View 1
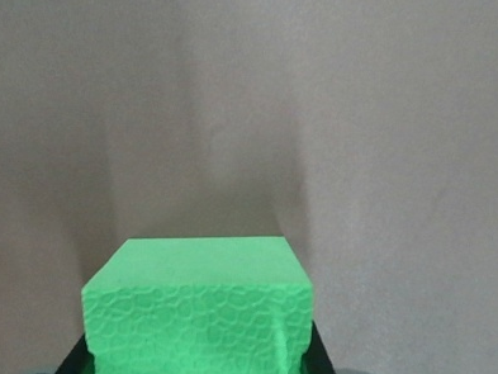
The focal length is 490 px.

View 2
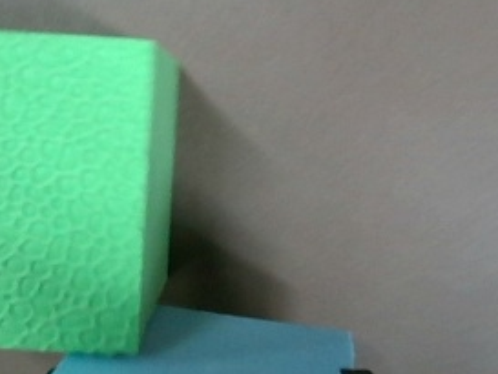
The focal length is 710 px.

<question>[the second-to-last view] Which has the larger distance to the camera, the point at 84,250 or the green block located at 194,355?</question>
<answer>The point at 84,250.</answer>
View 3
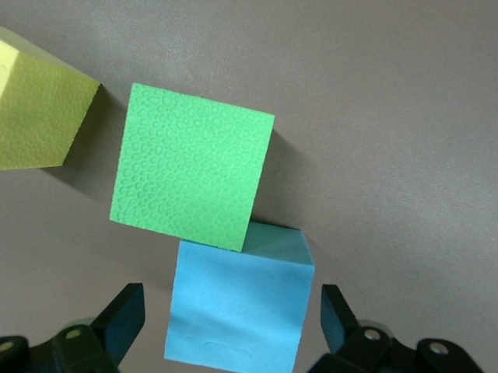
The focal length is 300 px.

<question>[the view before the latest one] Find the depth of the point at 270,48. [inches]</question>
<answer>8 in.</answer>
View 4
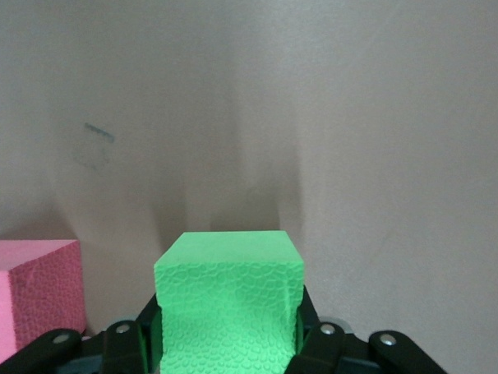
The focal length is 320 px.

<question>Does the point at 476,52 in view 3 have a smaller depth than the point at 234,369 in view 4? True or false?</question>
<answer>False.</answer>
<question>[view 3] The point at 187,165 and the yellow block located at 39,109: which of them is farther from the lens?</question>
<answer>The yellow block located at 39,109.</answer>
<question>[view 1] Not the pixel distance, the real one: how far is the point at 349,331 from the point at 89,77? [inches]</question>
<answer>5 in.</answer>
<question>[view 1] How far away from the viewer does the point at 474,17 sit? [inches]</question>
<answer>7 in.</answer>
